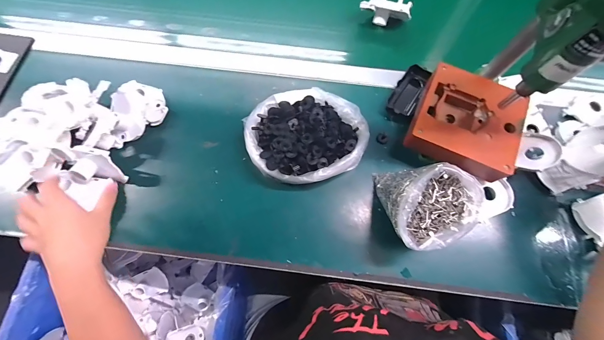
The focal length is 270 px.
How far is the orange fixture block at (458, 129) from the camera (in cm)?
43.0
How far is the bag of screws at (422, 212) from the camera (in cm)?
37.9
